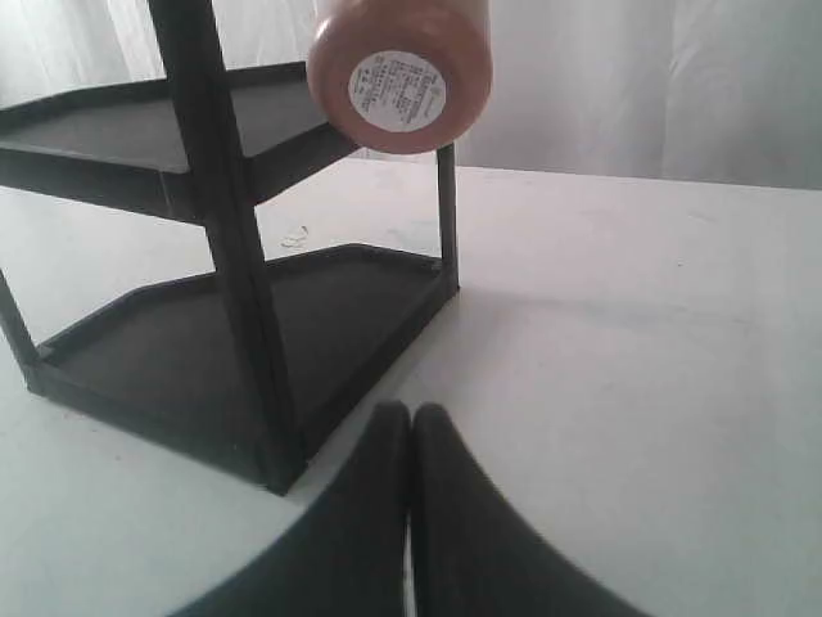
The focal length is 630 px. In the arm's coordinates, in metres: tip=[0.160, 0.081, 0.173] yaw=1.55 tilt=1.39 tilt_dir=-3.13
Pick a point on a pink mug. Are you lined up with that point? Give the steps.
Pink mug: pixel (400, 72)
Going straight down, the gripper lands: below the image
Error right in the image ~ 0.000 m
Error up in the image ~ 0.203 m
Image right, in the arm's axes = (cos(yaw), sin(yaw)) = (cos(1.55), sin(1.55)) = (0.021, 1.000)
Image up, in the arm's axes = (-sin(yaw), cos(yaw)) = (-1.000, 0.021)
Move = error right * image right + error up * image up = 0.000 * (0.021, 1.000) + 0.203 * (-1.000, 0.021) = (-0.203, 0.004) m
Goal = tip + move = (0.160, 0.081) + (-0.203, 0.004) = (-0.043, 0.085) m
Distance to move = sqrt((-0.203)**2 + 0.004**2) = 0.203 m
Lined up (within 0.02 m)? 0.203 >= 0.02, so no
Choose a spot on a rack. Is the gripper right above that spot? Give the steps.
Rack: pixel (217, 257)
Going straight down, the gripper lands: below the image
Error right in the image ~ -0.088 m
Error up in the image ~ 0.160 m
Image right, in the arm's axes = (cos(yaw), sin(yaw)) = (cos(1.55), sin(1.55)) = (0.021, 1.000)
Image up, in the arm's axes = (-sin(yaw), cos(yaw)) = (-1.000, 0.021)
Move = error right * image right + error up * image up = -0.088 * (0.021, 1.000) + 0.160 * (-1.000, 0.021) = (-0.162, -0.085) m
Goal = tip + move = (0.160, 0.081) + (-0.162, -0.085) = (-0.002, -0.004) m
Distance to move = sqrt((-0.162)**2 + (-0.085)**2) = 0.183 m
Lined up (within 0.02 m)? 0.183 >= 0.02, so no
